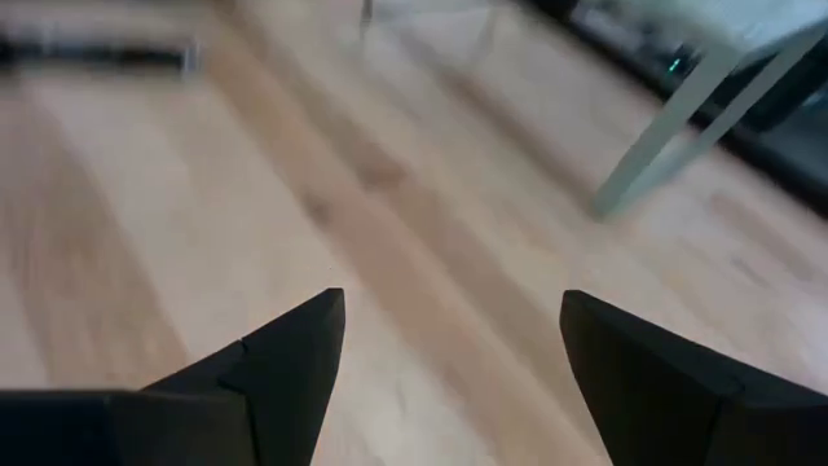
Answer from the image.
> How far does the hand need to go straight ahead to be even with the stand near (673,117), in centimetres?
16.0 cm
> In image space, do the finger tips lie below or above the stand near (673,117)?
below
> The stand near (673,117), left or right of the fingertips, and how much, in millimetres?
right: 141 mm
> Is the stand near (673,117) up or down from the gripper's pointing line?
up
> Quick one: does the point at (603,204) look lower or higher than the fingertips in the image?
higher
